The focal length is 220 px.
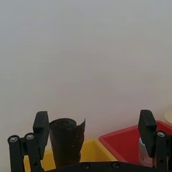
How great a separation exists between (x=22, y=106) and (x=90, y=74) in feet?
0.561

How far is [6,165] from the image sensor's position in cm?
48.9

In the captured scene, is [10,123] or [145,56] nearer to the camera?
[10,123]

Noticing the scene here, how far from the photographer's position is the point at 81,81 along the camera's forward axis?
0.514m

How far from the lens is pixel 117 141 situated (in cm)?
50.0

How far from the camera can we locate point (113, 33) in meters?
0.517

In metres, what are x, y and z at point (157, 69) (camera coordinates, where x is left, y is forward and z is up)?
(-0.198, 0.595, 0.046)

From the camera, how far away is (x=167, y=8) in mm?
564

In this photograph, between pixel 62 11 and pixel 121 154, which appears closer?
pixel 62 11

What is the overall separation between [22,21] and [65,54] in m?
0.111

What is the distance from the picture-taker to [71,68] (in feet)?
1.630

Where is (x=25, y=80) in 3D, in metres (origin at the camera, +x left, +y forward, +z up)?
(0.129, 0.462, 0.012)

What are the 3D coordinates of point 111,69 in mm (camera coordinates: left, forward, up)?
(-63, 538, 41)

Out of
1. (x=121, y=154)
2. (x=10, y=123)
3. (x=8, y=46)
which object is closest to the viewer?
(x=8, y=46)

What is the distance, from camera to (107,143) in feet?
1.504

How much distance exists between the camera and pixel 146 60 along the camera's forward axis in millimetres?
574

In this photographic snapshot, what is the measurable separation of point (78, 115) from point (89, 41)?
0.586 ft

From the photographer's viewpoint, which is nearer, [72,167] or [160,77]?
[72,167]

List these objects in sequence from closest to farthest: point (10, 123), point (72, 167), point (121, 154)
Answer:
point (72, 167) < point (10, 123) < point (121, 154)

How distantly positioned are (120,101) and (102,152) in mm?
175

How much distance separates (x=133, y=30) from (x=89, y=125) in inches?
10.32

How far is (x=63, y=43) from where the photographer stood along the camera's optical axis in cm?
47.7

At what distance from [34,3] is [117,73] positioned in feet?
0.821
